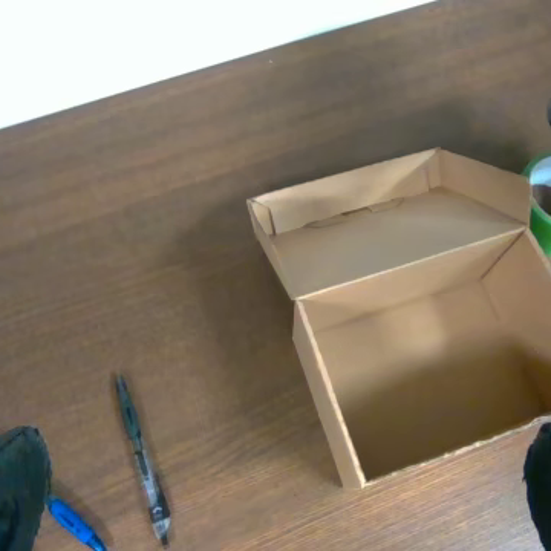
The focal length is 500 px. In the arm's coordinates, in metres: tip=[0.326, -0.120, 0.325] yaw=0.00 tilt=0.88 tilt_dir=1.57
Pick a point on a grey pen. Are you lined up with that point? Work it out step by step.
Grey pen: pixel (159, 511)
Spot straight below the gripper: (293, 488)
Error right in the picture ≈ -0.104 m
Error up in the picture ≈ -0.019 m
Picture right, in the arm's axes = (cos(yaw), sin(yaw)) = (cos(0.00), sin(0.00)) = (1.000, 0.000)
Picture up, in the arm's axes = (-sin(yaw), cos(yaw)) = (0.000, 1.000)
Move = error right · picture right + error up · picture up = -0.104 · (1.000, 0.000) + (-0.019) · (0.000, 1.000) = (-0.104, -0.019) m
Goal = tip + move = (0.326, -0.120) + (-0.104, -0.019) = (0.222, -0.139) m
Distance to move = √((-0.104)² + (-0.019)²) = 0.106 m
Lined up (within 0.02 m)? 0.106 ≥ 0.02, so no
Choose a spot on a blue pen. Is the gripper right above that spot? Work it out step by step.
Blue pen: pixel (65, 515)
Spot straight below the gripper: (293, 488)
Error right in the picture ≈ -0.178 m
Error up in the picture ≈ -0.022 m
Picture right, in the arm's axes = (cos(yaw), sin(yaw)) = (cos(0.00), sin(0.00)) = (1.000, 0.000)
Picture up, in the arm's axes = (-sin(yaw), cos(yaw)) = (0.000, 1.000)
Move = error right · picture right + error up · picture up = -0.178 · (1.000, 0.000) + (-0.022) · (0.000, 1.000) = (-0.178, -0.022) m
Goal = tip + move = (0.326, -0.120) + (-0.178, -0.022) = (0.148, -0.142) m
Distance to move = √((-0.178)² + (-0.022)²) = 0.179 m
Lined up (within 0.02 m)? 0.179 ≥ 0.02, so no
